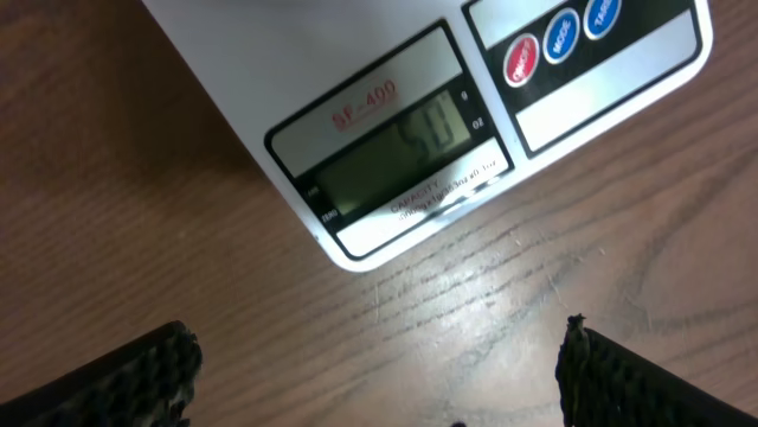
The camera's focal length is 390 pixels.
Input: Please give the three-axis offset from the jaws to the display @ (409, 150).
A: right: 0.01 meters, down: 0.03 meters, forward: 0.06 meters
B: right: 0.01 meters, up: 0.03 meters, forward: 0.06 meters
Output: B
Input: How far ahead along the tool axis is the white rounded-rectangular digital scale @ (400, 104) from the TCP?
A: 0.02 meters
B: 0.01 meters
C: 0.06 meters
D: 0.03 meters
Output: C
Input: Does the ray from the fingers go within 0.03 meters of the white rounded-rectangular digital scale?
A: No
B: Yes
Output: A
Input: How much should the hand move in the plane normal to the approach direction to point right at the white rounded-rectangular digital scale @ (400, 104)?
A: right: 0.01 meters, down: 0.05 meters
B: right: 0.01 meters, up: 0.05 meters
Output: B
